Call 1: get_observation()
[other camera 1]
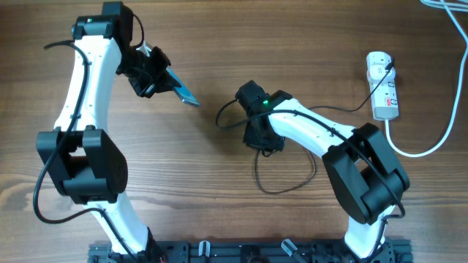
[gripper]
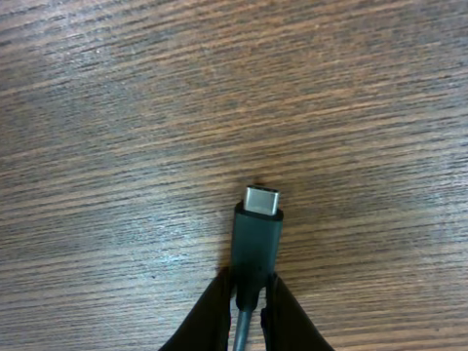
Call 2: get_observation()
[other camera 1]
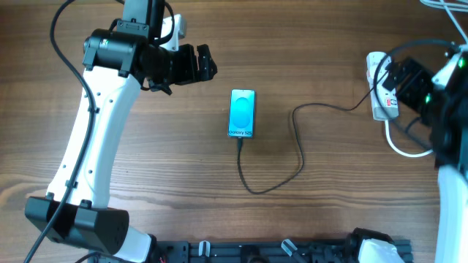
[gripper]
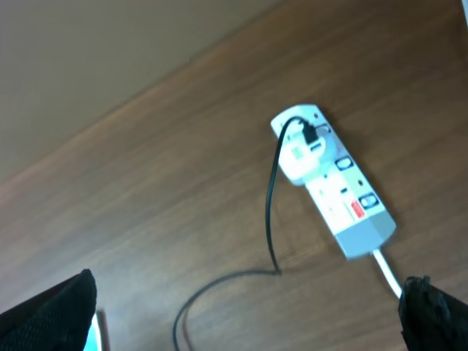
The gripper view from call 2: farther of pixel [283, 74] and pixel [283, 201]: pixel [283, 74]
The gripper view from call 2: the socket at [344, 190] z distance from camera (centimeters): 36.6
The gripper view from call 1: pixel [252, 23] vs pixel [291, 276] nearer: pixel [252, 23]
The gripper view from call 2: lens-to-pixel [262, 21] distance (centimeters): 54.7
